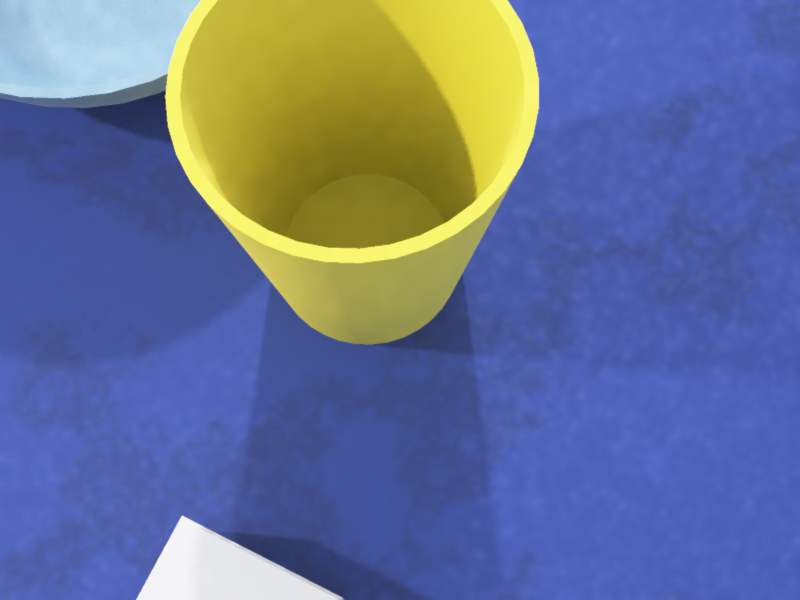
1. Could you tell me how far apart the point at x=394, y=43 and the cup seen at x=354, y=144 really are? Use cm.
about 5 cm
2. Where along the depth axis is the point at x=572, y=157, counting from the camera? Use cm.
about 35 cm
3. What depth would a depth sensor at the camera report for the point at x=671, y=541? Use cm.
about 31 cm
